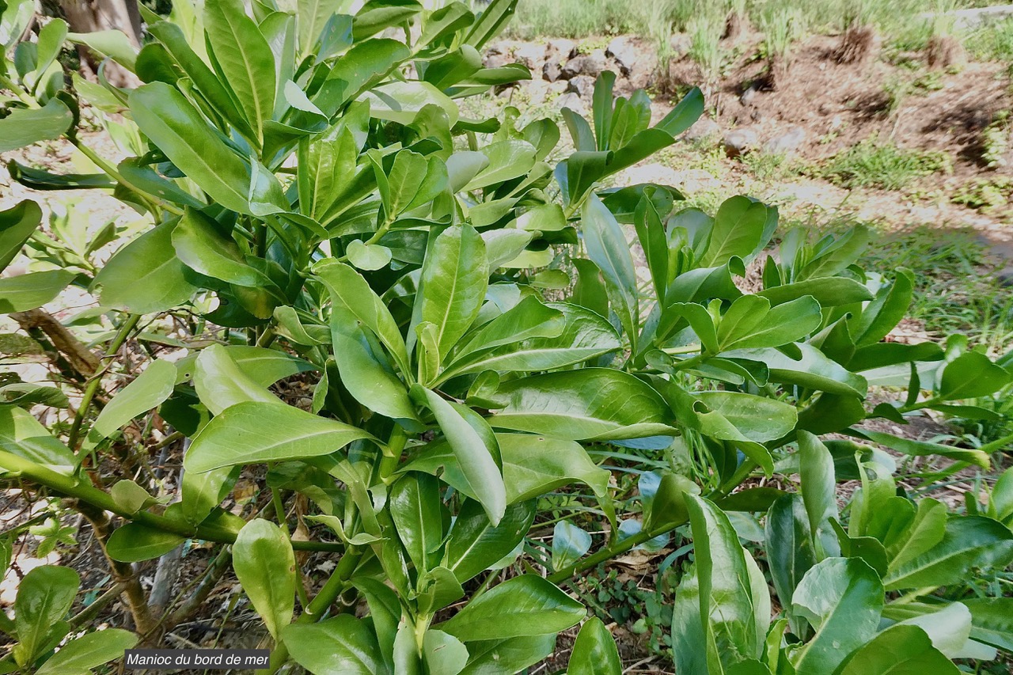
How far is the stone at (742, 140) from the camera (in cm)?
445.7
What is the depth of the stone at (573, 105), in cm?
560.2
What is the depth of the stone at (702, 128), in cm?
483.6
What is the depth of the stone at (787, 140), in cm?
436.7
